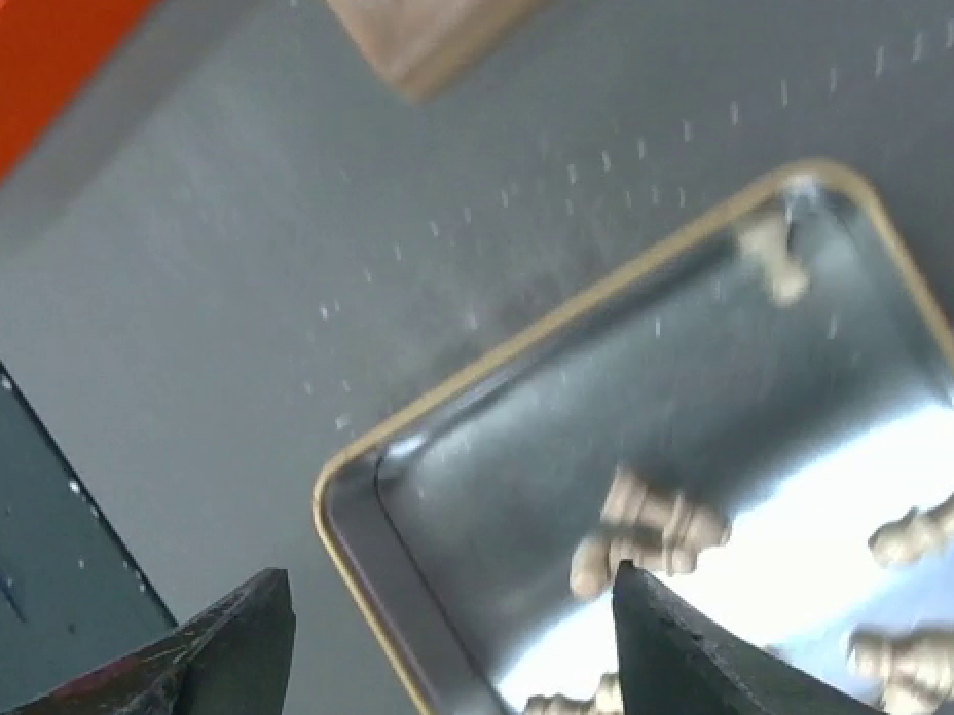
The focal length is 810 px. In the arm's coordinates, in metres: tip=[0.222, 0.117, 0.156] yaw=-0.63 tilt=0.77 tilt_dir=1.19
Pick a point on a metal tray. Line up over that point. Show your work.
Metal tray: pixel (819, 418)
Spot straight below the gripper: (553, 485)
Error right in the image ≈ 0.086 m
Error up in the image ≈ 0.027 m
Image right, in the arm's axes = (cos(yaw), sin(yaw)) = (cos(-0.63), sin(-0.63)) = (0.808, -0.589)
Image up, in the arm's axes = (-sin(yaw), cos(yaw)) = (0.589, 0.808)
Move = error right · image right + error up · image up = 0.086 · (0.808, -0.589) + 0.027 · (0.589, 0.808) = (0.085, -0.029) m
Goal = tip + move = (0.222, 0.117) + (0.085, -0.029) = (0.307, 0.088) m
Distance to move = √(0.085² + (-0.029)²) = 0.090 m
Already lined up (within 0.02 m)? 0.090 ≥ 0.02, so no
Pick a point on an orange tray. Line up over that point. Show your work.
Orange tray: pixel (3, 58)
Spot straight below the gripper: (553, 485)
Error right in the image ≈ -0.190 m
Error up in the image ≈ 0.146 m
Image right, in the arm's axes = (cos(yaw), sin(yaw)) = (cos(-0.63), sin(-0.63)) = (0.808, -0.589)
Image up, in the arm's axes = (-sin(yaw), cos(yaw)) = (0.589, 0.808)
Move = error right · image right + error up · image up = -0.190 · (0.808, -0.589) + 0.146 · (0.589, 0.808) = (-0.068, 0.230) m
Goal = tip + move = (0.222, 0.117) + (-0.068, 0.230) = (0.154, 0.347) m
Distance to move = √((-0.068)² + 0.230²) = 0.240 m
Already lined up (within 0.02 m)? 0.240 ≥ 0.02, so no
